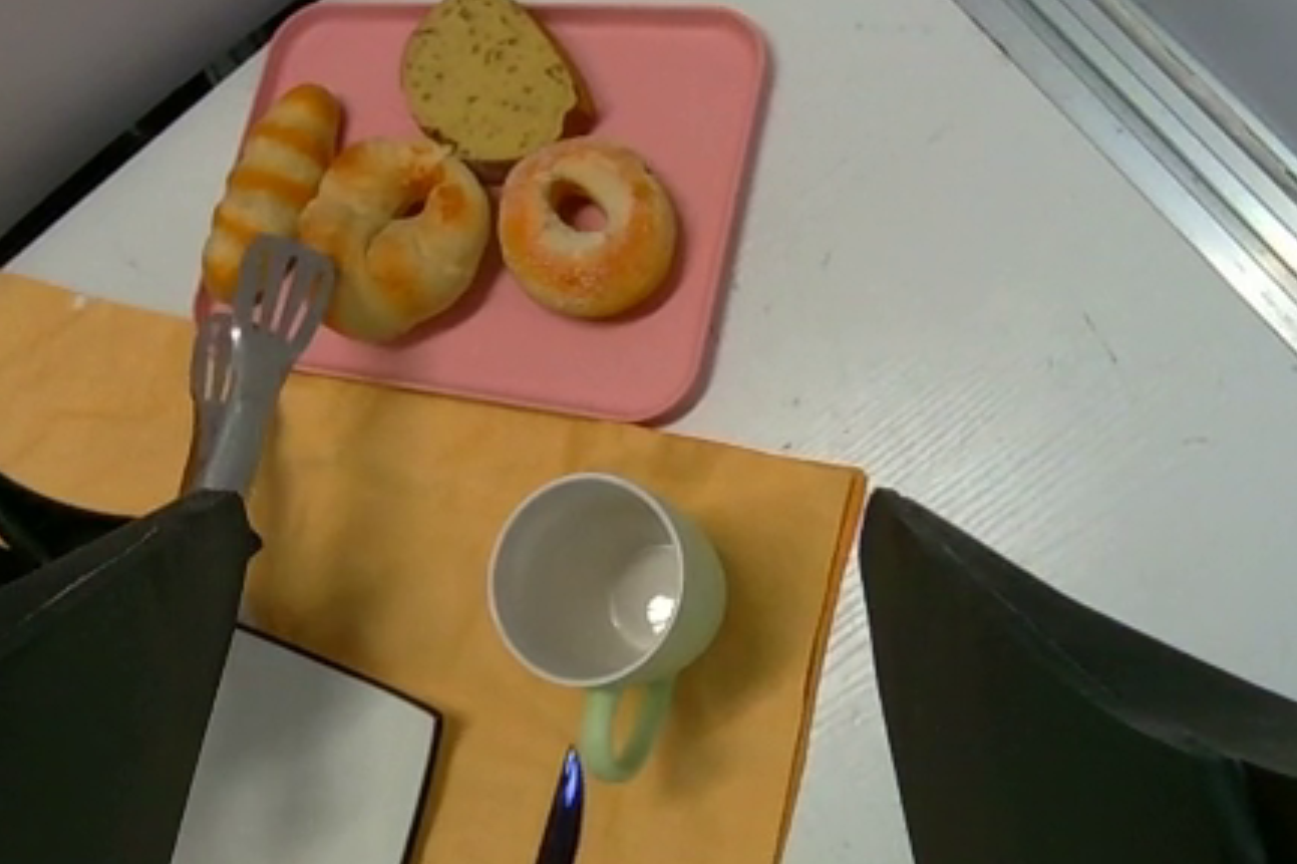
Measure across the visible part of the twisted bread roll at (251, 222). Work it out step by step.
Physical size ≈ 13.1 cm
Edges: (214, 297), (319, 87)
Size in the image = √((319 - 214)² + (297 - 87)²) = 235 px
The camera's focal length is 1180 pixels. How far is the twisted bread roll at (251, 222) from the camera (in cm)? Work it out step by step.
Distance from the camera = focal length × physical size / size in the image = 1180 × 13.1 / 235 = 65.8 cm
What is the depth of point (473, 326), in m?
0.613
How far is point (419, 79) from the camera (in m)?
0.632
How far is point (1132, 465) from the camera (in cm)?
48.7
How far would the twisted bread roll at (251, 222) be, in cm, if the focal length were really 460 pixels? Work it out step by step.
Distance from the camera = focal length × physical size / size in the image = 460 × 13.1 / 235 = 25.6 cm
